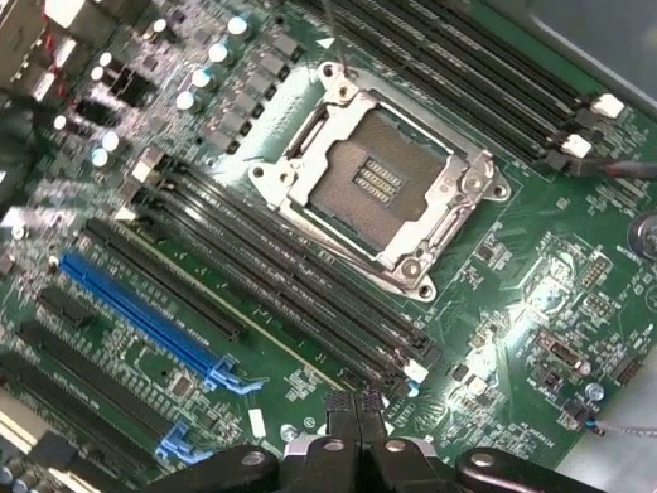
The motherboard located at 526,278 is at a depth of 0.223 m.
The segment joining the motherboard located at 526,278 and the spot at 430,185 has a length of 0.060 m.
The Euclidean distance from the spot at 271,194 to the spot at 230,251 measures 0.033 m.
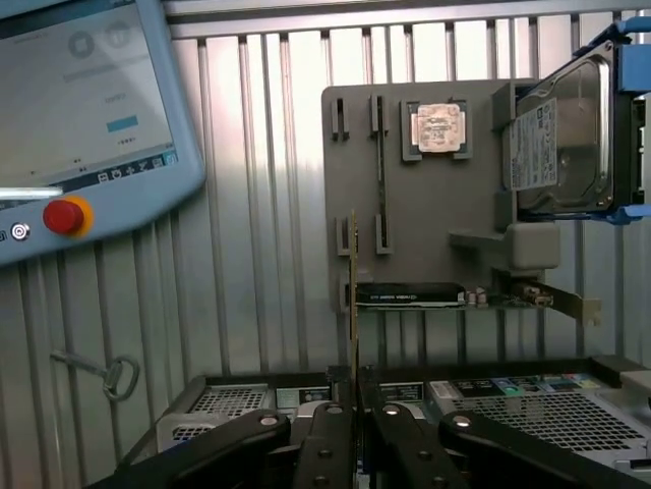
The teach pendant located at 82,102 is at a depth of 0.358 m.
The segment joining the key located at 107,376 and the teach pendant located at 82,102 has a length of 0.263 m.
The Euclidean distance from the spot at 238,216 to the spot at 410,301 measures 0.183 m.
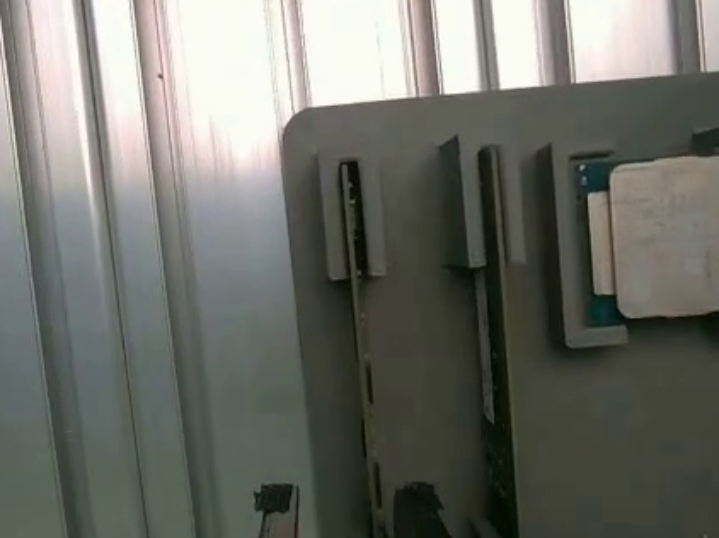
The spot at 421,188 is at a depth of 0.198 m.
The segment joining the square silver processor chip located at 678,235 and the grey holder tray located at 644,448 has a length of 0.064 m.
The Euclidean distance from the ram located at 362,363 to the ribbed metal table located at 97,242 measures 0.086 m.
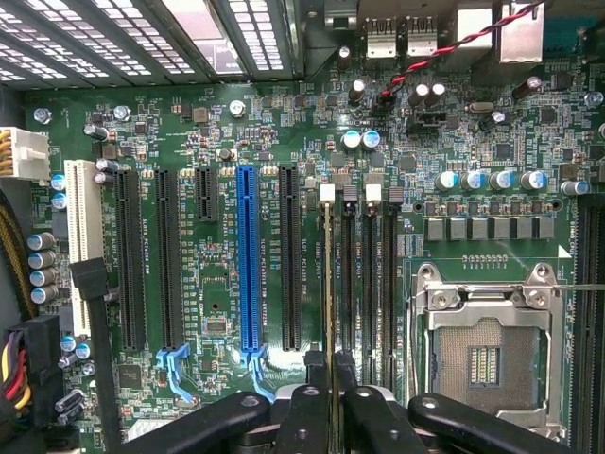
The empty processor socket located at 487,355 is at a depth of 0.183 m.
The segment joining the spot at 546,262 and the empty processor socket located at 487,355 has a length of 0.054 m.
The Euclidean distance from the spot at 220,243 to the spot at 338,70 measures 0.103 m.
